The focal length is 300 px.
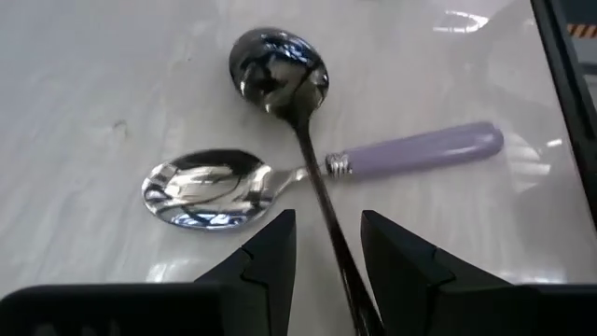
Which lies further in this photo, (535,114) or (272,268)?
(535,114)

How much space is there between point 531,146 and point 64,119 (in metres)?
0.235

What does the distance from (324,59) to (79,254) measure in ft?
0.480

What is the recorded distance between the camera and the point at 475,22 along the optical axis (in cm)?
19.2

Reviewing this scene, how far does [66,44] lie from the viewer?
0.499ft

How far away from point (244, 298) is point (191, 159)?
0.283ft

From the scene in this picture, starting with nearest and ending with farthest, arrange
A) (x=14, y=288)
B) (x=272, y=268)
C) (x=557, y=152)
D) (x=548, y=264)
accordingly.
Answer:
1. (x=272, y=268)
2. (x=14, y=288)
3. (x=548, y=264)
4. (x=557, y=152)

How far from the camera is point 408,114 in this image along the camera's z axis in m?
0.160

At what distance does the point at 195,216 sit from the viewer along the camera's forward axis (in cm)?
11.5

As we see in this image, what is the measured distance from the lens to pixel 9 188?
0.124 meters

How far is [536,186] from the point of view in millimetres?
153

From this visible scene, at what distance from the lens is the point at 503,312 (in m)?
0.042

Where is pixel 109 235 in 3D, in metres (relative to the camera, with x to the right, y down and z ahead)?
(-0.078, 0.026, 0.122)

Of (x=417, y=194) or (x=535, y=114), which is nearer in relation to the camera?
(x=417, y=194)

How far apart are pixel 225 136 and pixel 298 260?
66mm

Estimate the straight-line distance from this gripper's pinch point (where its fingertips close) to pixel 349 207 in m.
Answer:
0.030

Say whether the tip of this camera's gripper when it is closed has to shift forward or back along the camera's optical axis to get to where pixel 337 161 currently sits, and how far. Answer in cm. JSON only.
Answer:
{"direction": "forward", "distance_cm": 2.6}

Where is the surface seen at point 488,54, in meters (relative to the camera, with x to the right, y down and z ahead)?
(0.115, -0.071, 0.184)

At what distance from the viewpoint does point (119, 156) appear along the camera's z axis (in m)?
0.134

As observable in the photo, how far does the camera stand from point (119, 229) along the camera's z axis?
0.123 meters

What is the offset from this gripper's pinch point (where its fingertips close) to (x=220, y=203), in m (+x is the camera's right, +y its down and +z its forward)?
(-0.041, -0.007, 0.007)

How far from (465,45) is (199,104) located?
16.2cm

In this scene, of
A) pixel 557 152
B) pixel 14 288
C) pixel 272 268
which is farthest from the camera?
pixel 557 152

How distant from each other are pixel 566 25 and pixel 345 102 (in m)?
0.169

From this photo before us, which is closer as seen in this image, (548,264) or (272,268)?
(272,268)

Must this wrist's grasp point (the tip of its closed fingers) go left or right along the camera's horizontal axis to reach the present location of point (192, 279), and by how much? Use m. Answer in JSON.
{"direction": "left", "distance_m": 0.053}

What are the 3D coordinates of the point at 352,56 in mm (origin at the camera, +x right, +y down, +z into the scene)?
(29, -64, 170)
